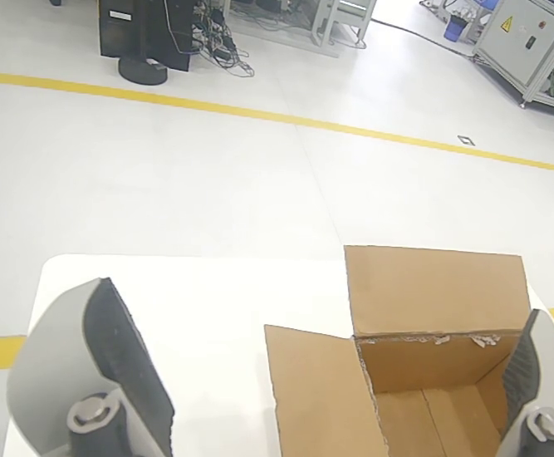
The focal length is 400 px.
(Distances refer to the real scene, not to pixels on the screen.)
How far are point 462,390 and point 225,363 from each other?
1.272ft

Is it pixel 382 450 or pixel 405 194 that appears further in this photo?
pixel 405 194

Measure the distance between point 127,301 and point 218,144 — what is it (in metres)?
1.579

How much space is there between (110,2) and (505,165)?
270.5cm

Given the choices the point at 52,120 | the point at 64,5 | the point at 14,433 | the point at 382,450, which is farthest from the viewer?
the point at 64,5

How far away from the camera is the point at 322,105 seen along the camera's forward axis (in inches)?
108.10

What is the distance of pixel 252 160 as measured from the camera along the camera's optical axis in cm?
209.0

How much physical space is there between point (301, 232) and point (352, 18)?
115.59 inches

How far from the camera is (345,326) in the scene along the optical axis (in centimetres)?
66.8

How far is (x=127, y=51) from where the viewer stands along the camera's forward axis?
2461mm

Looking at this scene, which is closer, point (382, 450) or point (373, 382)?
point (382, 450)

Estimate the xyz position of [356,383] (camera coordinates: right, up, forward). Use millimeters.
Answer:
(84, -165, 403)

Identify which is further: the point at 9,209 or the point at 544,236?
the point at 544,236

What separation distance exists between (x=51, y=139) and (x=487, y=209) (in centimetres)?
230.6

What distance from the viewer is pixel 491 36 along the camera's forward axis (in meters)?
4.437

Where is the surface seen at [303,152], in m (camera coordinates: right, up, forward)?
(0.149, 0.412, 2.265)

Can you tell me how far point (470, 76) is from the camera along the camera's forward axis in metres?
4.172

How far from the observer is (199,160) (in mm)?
1982

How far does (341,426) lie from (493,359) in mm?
334

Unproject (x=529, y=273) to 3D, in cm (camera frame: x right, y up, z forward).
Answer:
(137.5, -22.9, 197.8)

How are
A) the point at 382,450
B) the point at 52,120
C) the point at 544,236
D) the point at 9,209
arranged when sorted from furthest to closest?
the point at 544,236
the point at 52,120
the point at 9,209
the point at 382,450

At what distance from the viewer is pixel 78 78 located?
2237mm

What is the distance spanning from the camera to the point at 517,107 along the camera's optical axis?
3.973 meters
